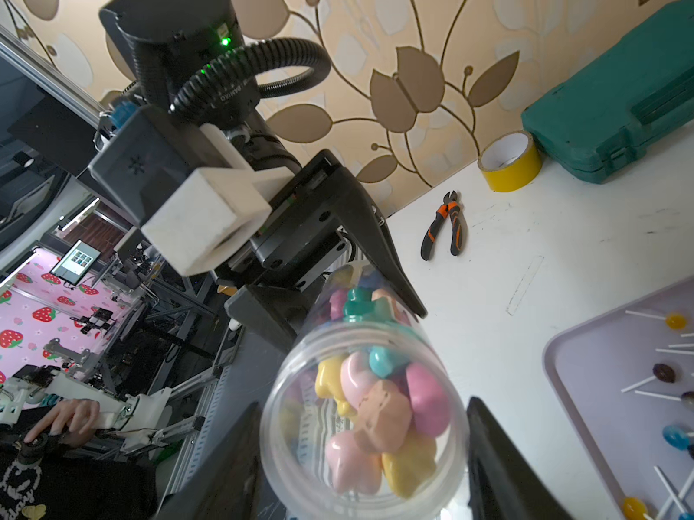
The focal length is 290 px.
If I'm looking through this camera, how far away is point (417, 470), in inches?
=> 3.7 inches
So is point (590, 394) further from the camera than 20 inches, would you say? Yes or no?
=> no
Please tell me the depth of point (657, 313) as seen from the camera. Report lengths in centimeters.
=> 26.8 centimeters
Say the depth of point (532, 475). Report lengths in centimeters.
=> 6.6 centimeters
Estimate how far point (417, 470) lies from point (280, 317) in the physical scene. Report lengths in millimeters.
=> 117 millimeters
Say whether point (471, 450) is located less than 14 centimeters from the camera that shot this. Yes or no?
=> yes
